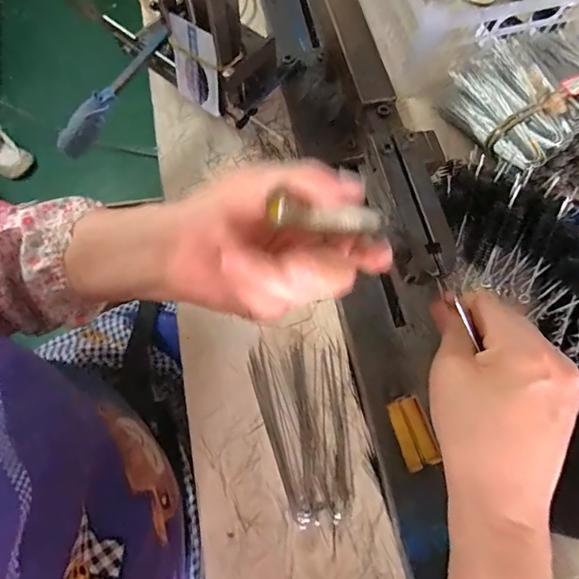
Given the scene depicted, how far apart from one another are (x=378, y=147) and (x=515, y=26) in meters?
0.30

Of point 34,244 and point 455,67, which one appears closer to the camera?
point 34,244

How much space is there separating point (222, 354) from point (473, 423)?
269mm

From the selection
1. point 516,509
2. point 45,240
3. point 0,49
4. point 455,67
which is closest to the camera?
point 516,509

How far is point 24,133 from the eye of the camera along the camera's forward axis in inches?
48.04

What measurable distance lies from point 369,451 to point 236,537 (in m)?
0.14

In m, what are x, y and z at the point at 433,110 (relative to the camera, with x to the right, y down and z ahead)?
(0.177, -0.220, 0.493)

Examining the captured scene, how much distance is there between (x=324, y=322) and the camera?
0.45 metres

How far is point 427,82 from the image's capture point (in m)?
0.51

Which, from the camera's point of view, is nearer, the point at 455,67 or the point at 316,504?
the point at 316,504

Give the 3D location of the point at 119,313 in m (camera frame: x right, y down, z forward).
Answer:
(-0.214, 0.026, 0.556)

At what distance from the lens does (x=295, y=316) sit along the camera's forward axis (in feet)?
1.46

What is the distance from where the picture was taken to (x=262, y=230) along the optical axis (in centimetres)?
22.4

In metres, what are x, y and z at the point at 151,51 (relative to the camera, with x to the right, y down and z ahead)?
(-0.146, -0.253, 0.422)

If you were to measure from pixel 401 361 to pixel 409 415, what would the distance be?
45 mm

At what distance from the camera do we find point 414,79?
49.8cm

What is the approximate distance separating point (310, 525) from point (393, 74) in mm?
485

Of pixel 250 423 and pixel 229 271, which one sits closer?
pixel 229 271

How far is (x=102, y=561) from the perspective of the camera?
10.11 inches

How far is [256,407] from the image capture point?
1.413ft

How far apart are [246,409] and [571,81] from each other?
1.519 ft

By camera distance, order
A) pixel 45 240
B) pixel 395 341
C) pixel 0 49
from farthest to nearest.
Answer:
1. pixel 0 49
2. pixel 395 341
3. pixel 45 240

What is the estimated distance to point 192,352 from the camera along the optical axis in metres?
0.44
